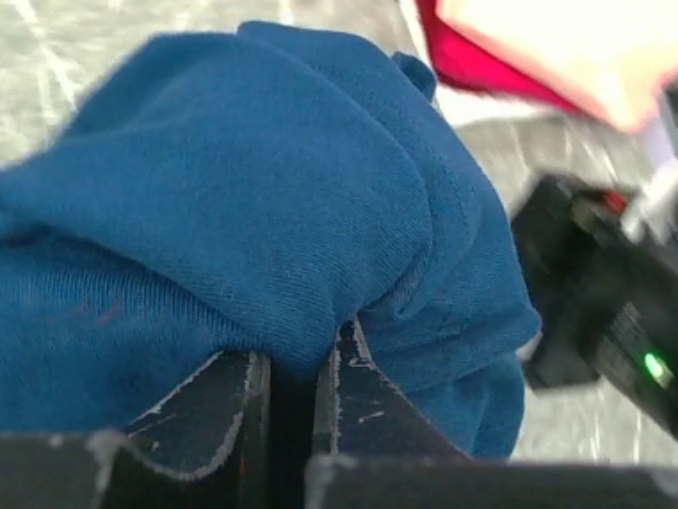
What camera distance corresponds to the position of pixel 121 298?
0.116m

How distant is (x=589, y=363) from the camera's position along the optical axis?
305 millimetres

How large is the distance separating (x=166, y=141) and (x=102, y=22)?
1.578 feet

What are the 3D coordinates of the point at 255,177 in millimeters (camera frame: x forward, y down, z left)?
(121, -14, 15)

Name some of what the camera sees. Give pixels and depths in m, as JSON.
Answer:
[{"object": "shirt", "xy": [217, 214], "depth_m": 0.117}]

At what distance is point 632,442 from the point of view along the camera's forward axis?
2.038ft

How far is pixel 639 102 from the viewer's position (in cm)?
65.4

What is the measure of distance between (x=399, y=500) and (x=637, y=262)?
10.72 inches

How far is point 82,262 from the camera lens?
0.393ft

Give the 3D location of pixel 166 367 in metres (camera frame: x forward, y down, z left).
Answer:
(0.115, 0.019, 0.028)

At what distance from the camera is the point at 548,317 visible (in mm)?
297

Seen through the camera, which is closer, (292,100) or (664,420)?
(292,100)

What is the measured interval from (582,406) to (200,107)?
0.563 m

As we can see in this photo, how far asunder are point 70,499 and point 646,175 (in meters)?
0.781

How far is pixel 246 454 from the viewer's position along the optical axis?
0.236 ft

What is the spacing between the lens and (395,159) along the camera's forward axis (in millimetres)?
133

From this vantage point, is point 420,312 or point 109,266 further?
point 420,312

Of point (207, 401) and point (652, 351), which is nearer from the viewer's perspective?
point (207, 401)
